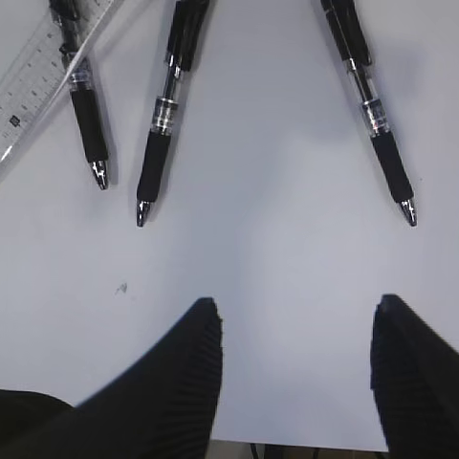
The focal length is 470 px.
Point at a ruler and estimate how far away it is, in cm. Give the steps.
Pixel: (31, 85)
Endpoints: (12, 63), (57, 95)
Apparent span = sqrt((57 - 12)^2 + (95 - 63)^2) = 55 px
Actual span: about 3.0 cm
Depth = focal length * actual span / apparent span = 470 * 3.0 / 55 = 25.6 cm
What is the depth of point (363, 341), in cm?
28.2
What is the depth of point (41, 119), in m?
0.262
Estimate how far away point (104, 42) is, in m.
0.255
